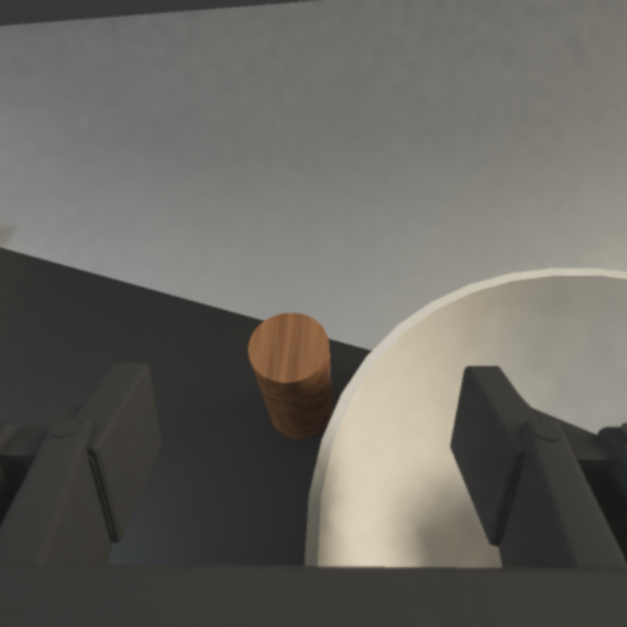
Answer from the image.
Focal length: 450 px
(1) I need to know whether the bowl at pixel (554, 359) is less than 14 cm from the hand's fingertips. (Y/N)
Solution: Y
(2) The cylinder: how far in front of the fingers, along the direction the hand points in centimeters?
Solution: 2.7
(3) how far sideways is the cylinder from the tool tip
[centimeters]
Solution: left 0.4
(4) How far is the spot at pixel (289, 516) displaced sideways from the gripper fingers in centimeters?
Solution: left 0.6
(5) How long is a straight line from the fingertips to the spot at pixel (491, 357) in centimeters?
Solution: 8.5
